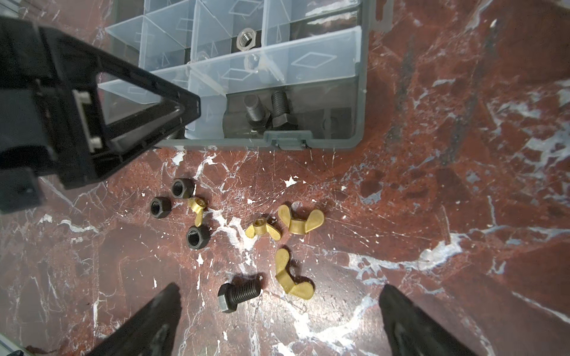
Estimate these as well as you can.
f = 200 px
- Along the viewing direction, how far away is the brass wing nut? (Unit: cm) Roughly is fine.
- approx. 19cm
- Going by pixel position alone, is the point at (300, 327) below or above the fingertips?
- below
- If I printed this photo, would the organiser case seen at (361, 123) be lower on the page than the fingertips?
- no
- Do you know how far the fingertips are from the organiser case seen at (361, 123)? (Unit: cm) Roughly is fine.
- approx. 11cm
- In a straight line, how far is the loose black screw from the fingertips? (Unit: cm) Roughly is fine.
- approx. 13cm
